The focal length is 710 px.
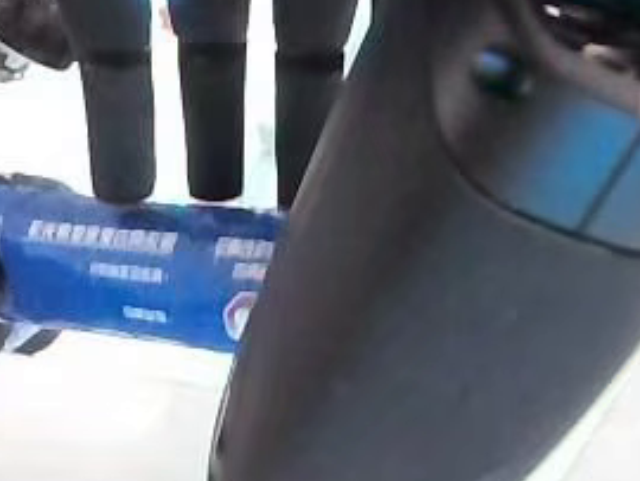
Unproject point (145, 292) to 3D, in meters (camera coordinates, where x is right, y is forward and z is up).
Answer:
(-0.036, 0.150, -0.011)

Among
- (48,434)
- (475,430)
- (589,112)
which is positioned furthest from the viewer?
(48,434)

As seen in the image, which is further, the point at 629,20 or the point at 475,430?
the point at 475,430

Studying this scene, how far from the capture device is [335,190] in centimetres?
7.2

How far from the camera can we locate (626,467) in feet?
2.211

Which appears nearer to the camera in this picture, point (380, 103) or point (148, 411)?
point (380, 103)

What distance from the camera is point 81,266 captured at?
0.525ft

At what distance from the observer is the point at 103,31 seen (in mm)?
122

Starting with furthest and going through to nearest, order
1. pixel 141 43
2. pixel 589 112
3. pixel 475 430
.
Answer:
pixel 141 43, pixel 475 430, pixel 589 112

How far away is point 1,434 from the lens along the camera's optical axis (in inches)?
21.25

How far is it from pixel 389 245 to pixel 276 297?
2.2 cm

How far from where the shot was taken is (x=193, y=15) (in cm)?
13.0

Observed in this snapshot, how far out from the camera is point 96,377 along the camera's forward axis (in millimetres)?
535

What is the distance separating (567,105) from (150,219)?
0.370 feet

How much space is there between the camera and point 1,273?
0.546 ft

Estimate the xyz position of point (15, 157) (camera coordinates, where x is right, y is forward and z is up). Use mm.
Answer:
(-191, 440, 52)

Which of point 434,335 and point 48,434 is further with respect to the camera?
point 48,434

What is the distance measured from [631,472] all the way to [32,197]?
2.138 feet

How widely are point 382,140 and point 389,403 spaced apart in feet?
0.104

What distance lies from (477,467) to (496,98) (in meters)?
0.049

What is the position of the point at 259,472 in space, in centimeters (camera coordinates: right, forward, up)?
(-0.8, 9.8, -3.0)

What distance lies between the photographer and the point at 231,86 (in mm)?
144
